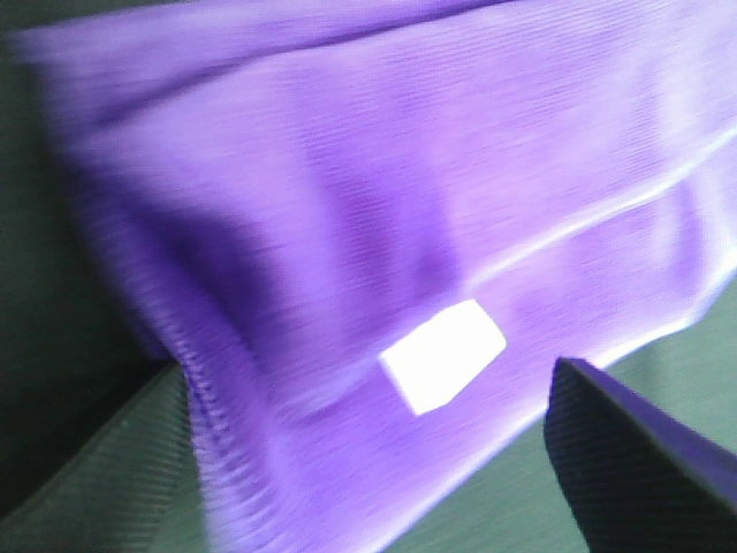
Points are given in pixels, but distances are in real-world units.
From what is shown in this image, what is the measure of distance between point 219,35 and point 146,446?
7.6 centimetres

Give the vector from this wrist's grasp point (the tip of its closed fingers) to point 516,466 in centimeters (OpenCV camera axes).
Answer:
(4.9, 3.9, 6.7)

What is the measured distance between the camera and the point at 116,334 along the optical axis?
108mm

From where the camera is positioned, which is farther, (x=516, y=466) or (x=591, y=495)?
(x=516, y=466)

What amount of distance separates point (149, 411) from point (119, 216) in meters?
0.035

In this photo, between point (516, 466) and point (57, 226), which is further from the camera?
point (516, 466)

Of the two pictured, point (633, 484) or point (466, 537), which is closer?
point (633, 484)

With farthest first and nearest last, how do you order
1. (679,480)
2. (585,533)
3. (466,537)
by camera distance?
(466,537)
(585,533)
(679,480)

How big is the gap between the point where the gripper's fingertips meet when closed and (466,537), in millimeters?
86

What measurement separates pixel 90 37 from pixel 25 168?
0.081 feet

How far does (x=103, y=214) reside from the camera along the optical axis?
102 millimetres

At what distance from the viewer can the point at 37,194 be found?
9.6cm

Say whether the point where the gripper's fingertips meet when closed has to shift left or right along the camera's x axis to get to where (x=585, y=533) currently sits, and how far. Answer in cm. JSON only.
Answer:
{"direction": "right", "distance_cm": 4.0}

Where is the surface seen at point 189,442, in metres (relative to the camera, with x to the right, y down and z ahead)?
(-0.038, 0.041, 0.122)

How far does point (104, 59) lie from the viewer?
0.099 meters

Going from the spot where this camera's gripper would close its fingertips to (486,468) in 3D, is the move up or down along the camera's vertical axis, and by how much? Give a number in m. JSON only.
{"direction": "down", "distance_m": 0.036}

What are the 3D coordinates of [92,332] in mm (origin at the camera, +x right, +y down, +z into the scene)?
(-50, 15, 105)

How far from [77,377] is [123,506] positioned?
0.026 m

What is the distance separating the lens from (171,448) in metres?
0.110

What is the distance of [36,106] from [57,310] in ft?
0.114

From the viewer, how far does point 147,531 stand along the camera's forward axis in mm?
102

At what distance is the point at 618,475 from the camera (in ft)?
0.305

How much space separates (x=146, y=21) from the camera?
10.1 cm

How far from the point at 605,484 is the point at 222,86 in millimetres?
99

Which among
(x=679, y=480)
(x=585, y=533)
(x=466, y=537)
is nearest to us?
(x=679, y=480)

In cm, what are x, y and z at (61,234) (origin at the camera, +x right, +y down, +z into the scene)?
(-5.3, -0.3, 9.9)

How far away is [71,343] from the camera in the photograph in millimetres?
103
